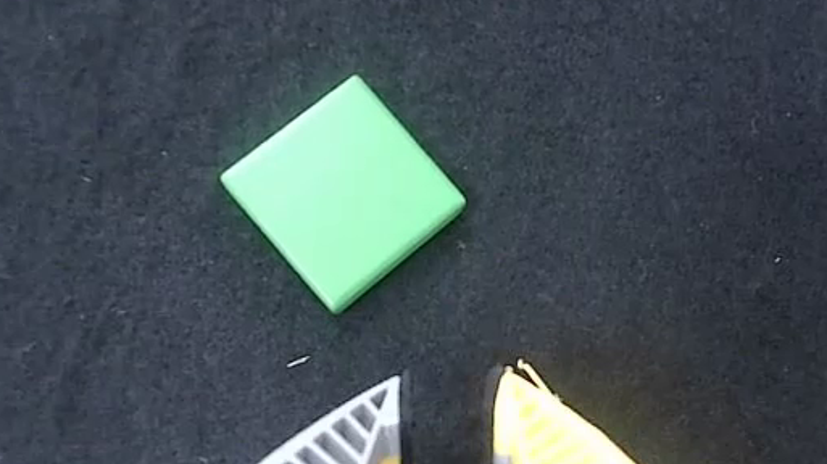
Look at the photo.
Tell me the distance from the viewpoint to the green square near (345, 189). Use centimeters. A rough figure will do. 14
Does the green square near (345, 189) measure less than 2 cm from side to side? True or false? false
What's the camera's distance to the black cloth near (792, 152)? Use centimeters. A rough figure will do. 16
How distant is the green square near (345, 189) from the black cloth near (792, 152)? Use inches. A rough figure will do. 4
